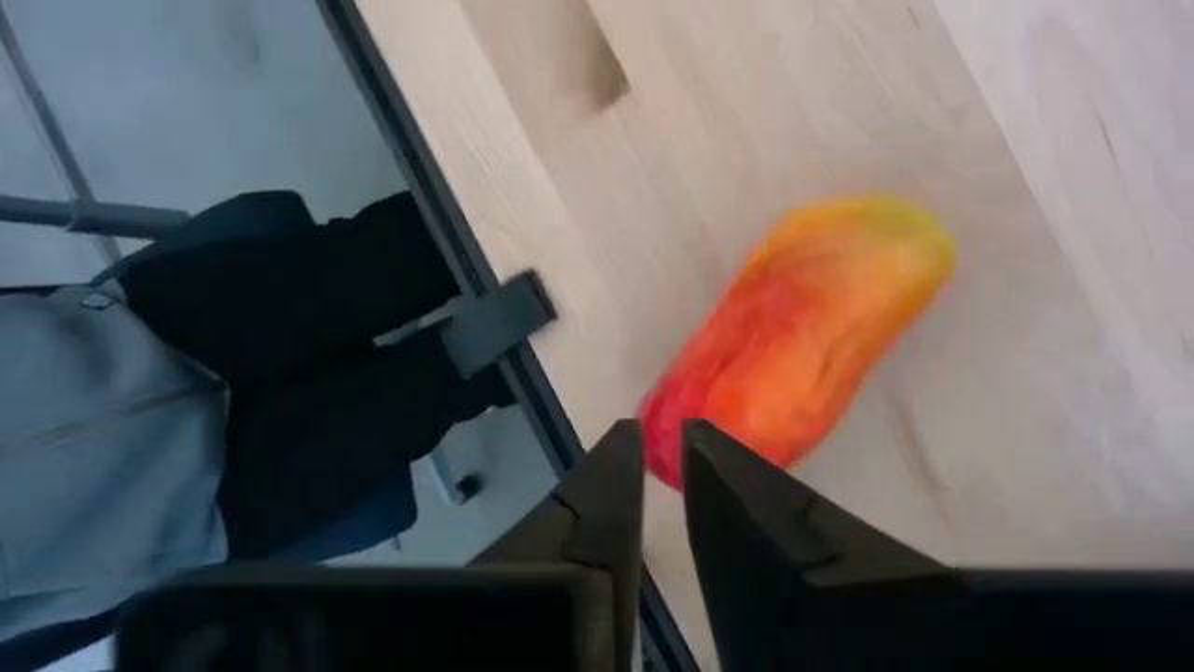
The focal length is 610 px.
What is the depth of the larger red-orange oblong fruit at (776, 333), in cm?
17.7
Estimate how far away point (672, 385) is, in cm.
19.4
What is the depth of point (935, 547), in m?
0.213
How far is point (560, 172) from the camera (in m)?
0.242
